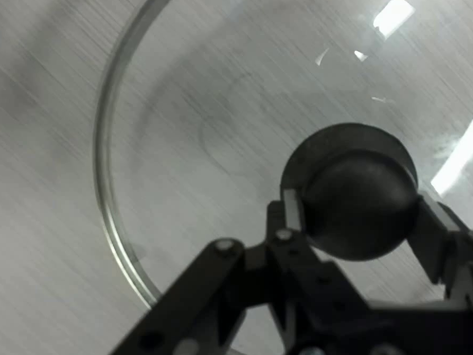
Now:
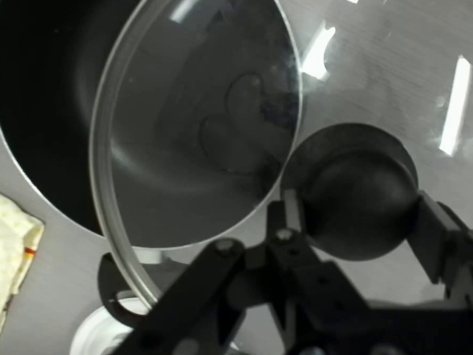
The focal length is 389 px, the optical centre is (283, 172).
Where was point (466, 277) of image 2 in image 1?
on the gripper
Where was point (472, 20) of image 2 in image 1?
[198, 4]
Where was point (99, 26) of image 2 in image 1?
out of view
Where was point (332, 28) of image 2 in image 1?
out of view
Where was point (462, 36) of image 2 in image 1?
[184, 20]
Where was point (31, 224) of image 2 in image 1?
out of view
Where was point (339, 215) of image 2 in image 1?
moved
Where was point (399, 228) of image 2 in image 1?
on the gripper
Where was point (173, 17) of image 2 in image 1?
out of view
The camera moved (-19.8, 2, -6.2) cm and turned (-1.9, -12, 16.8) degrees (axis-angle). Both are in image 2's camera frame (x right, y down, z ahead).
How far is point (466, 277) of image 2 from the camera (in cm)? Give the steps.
Match in image 1: it moves with the camera, so can't triangulate
Depth by eye ≈ 10.4 cm
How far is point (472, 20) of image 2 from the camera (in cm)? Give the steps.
Match in image 1: (198, 4)
Lens distortion: small
Corrected for the turn = (198, 4) rotated by (1.9, 12, -16.8) degrees = (234, 14)
Parallax in x = 234 - 472 = -238 px
Pixels from centre = 234 - 283 = -49 px
Depth = (focal length · move right - pixels from centre · move ahead) / parallax = (389 · (-19.8) - (-49) · (-6.2)) / (-238) = (-7702.2 - 303.8) / (-238) = -8006 / (-238) = 33.6 cm
